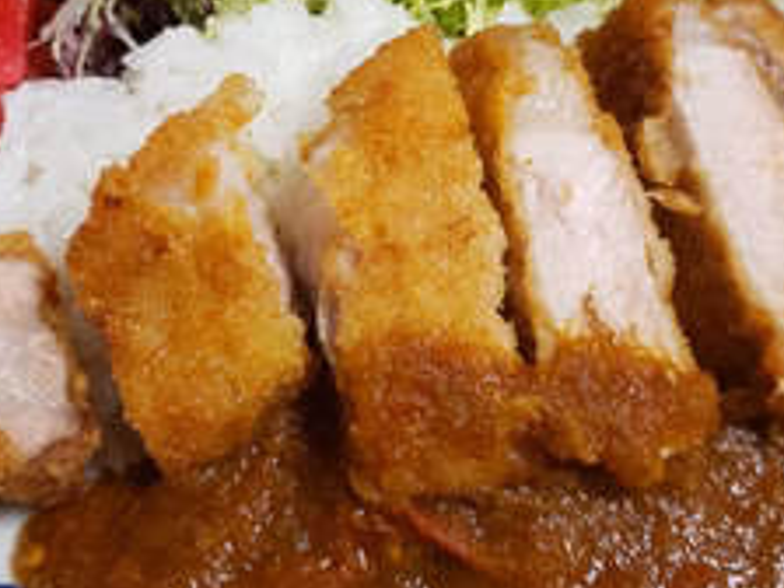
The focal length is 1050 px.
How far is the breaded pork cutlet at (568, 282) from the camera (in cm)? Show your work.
Edge pixels: (502, 25), (652, 483)
True span ≈ 8.3 cm
Span in the image = sqrt((652 - 502)^2 + (483 - 25)^2) = 482 px
Distance = focal length * true span / span in the image = 1050 * 8.3 / 482 = 18.1 cm
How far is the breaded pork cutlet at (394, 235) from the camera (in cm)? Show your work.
Edge pixels: (358, 65), (477, 493)
True span ≈ 7.7 cm
Span in the image = sqrt((477 - 358)^2 + (493 - 65)^2) = 444 px
Distance = focal length * true span / span in the image = 1050 * 7.7 / 444 = 18.2 cm
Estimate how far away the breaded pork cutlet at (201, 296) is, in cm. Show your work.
Edge pixels: (159, 124), (224, 456)
True span ≈ 5.8 cm
Span in the image = sqrt((224 - 159)^2 + (456 - 124)^2) = 338 px
Distance = focal length * true span / span in the image = 1050 * 5.8 / 338 = 18.0 cm
